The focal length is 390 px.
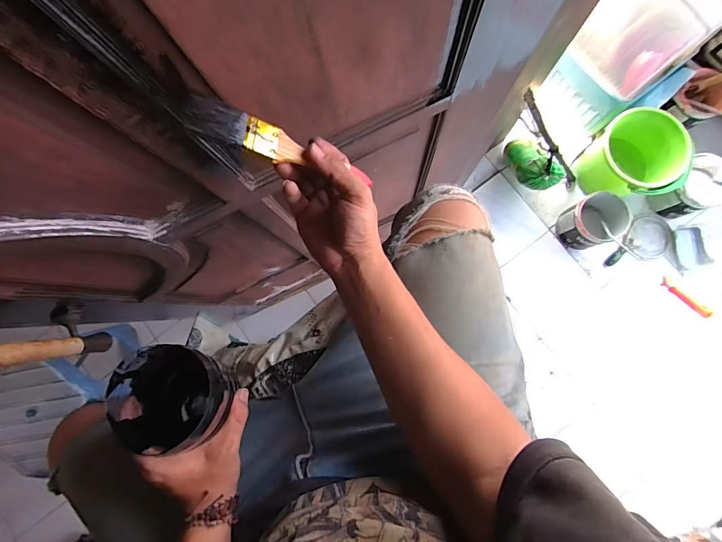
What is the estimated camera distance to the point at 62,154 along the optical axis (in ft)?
0.97

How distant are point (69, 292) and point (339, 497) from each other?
48.3 centimetres

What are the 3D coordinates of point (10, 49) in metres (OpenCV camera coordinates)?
(-0.181, -0.115, 0.200)

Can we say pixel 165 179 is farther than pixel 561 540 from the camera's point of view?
Yes

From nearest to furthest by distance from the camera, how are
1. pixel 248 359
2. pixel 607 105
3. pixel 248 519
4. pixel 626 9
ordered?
1. pixel 248 519
2. pixel 248 359
3. pixel 626 9
4. pixel 607 105

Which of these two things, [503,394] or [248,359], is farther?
[248,359]

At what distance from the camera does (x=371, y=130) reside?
1.603 feet

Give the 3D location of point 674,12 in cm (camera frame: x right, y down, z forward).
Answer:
(97.3, -80.2, 120.1)

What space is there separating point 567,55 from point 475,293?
1.53 m

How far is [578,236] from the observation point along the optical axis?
1.39m

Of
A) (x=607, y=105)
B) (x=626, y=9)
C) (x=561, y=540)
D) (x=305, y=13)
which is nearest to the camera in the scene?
(x=561, y=540)

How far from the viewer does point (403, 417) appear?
31.8 cm

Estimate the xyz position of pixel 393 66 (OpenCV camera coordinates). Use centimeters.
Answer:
(3.2, -20.1, 38.1)

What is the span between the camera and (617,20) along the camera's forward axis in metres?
1.31

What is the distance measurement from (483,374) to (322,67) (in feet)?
1.05

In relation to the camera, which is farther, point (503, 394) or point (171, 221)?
point (171, 221)

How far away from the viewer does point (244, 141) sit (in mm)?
309

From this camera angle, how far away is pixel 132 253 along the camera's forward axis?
0.51 metres

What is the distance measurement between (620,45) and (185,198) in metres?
1.59

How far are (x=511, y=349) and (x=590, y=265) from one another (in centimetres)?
127.6

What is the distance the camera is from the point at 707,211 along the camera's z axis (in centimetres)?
149.3

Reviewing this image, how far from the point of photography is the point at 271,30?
27.3 centimetres

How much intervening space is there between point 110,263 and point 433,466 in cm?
48.4
